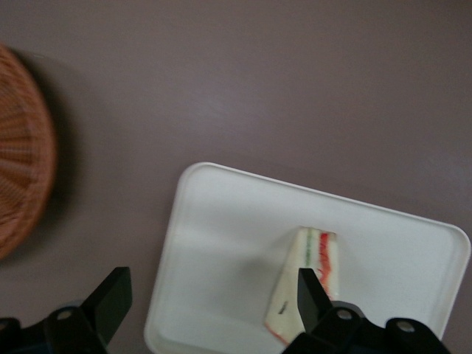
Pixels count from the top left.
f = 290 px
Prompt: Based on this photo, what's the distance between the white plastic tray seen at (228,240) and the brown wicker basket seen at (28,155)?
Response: Roughly 26.7 centimeters.

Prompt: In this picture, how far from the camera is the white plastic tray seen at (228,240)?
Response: Roughly 36.9 centimeters.

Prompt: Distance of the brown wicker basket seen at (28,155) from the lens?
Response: Roughly 34.7 centimeters.

